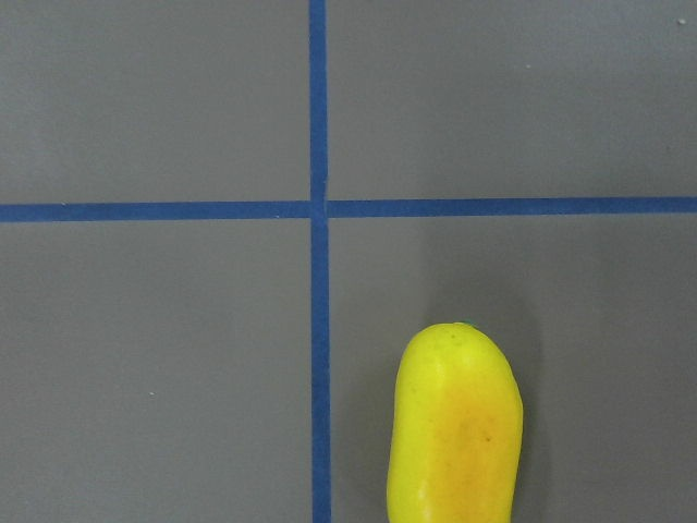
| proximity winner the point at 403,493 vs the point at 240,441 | The point at 403,493. |
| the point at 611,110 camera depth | 29.7 cm. |
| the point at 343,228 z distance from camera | 28.3 cm. |
